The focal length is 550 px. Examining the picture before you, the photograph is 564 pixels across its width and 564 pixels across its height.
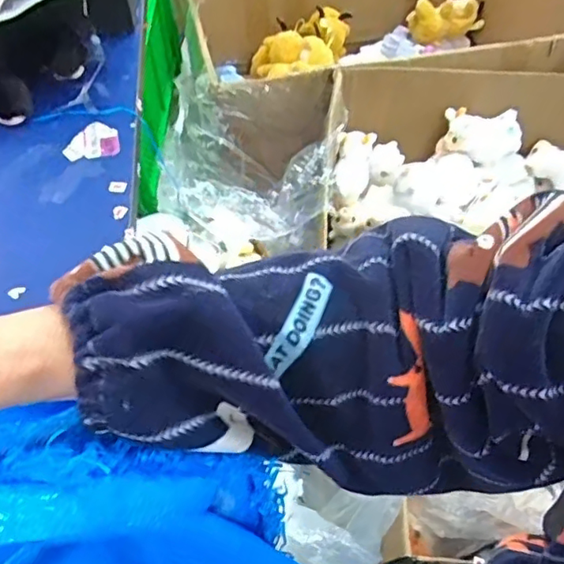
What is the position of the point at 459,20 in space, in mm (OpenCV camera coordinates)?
(402, -578, 1390)

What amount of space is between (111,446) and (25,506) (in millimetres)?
40

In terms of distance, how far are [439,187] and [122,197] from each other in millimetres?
672

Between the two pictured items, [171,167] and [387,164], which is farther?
[387,164]

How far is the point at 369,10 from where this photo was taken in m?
1.43

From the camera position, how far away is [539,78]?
0.95 metres

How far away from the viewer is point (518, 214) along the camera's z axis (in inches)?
10.11

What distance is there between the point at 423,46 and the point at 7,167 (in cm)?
117.1

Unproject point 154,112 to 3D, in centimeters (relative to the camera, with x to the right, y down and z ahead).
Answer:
(-26.8, -34.1, 122.2)

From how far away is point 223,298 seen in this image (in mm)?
227

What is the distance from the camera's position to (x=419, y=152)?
1094 millimetres

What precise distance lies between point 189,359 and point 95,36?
0.42m

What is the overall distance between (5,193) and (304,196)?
1.402 feet

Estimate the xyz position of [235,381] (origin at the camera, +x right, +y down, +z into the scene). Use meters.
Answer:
(-0.019, 0.042, 0.222)

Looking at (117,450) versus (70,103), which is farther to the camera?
(70,103)

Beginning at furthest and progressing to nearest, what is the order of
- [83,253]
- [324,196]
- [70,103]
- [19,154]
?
[324,196]
[70,103]
[19,154]
[83,253]

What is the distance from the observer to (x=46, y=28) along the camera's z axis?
0.48 metres

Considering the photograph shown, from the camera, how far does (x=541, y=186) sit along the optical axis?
104.6 cm

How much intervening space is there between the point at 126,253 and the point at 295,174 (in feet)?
1.95

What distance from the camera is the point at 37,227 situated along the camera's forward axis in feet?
1.31

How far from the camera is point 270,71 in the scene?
129.0cm

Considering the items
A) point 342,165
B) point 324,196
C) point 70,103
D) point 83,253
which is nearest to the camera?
point 83,253

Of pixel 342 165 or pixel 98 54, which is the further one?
pixel 342 165
